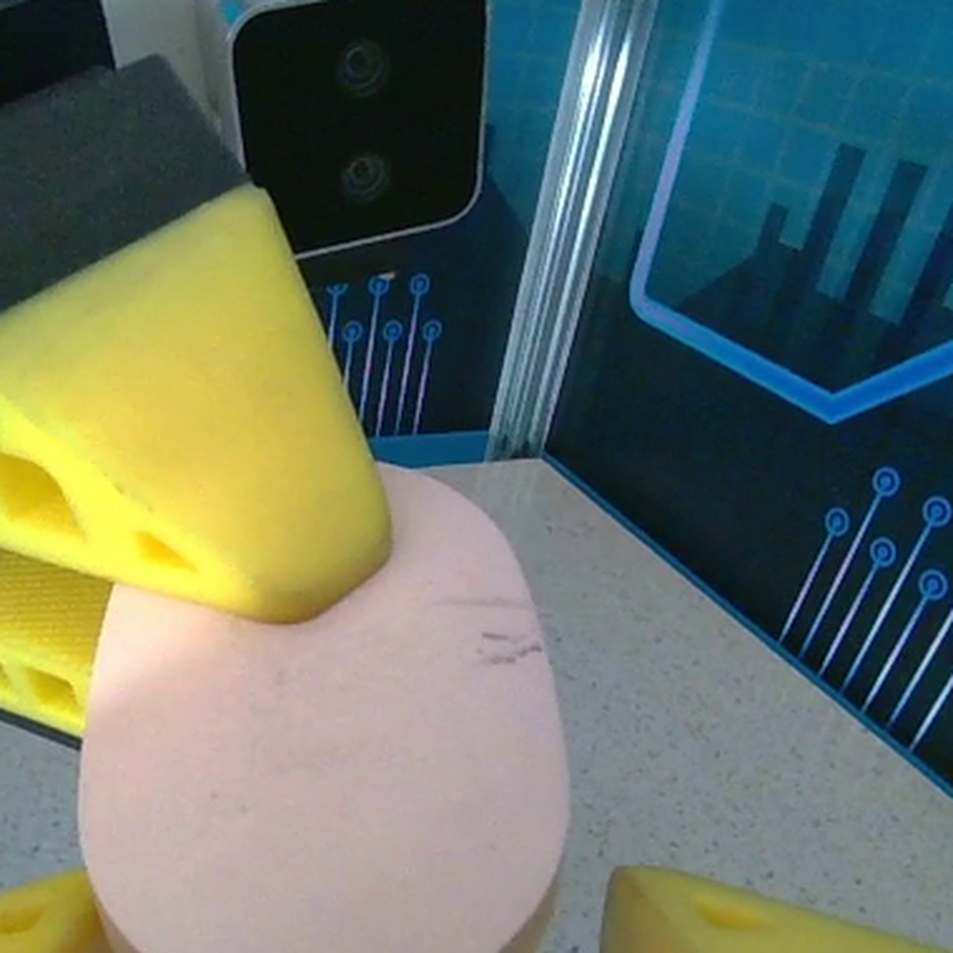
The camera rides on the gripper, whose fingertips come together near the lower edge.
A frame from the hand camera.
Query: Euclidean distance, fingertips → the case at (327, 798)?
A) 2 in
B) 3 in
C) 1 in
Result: C
